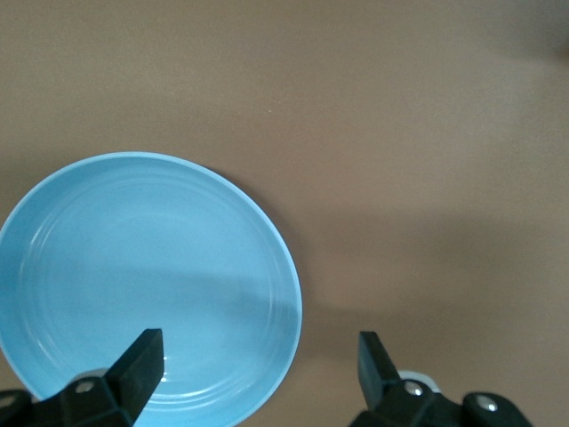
**Question:** Would you say the spot at (549, 390) sits under 0.14 meters away from the camera?
**Answer:** No

**Question:** What is the depth value of the spot at (450, 226)?
**Answer:** 0.231 meters

**Question:** Let me know the depth of the spot at (38, 351).
**Answer:** 0.234 meters

**Question:** Say the depth of the spot at (165, 193).
**Answer:** 0.222 meters

**Question:** Range to the spot at (490, 24)?
**Answer:** 0.209 meters

**Question:** What's the z-distance of the spot at (547, 233) from the camera?
**Answer:** 0.231 meters

**Question:** How far does the camera sit from the spot at (293, 186)?
**Answer:** 0.227 meters

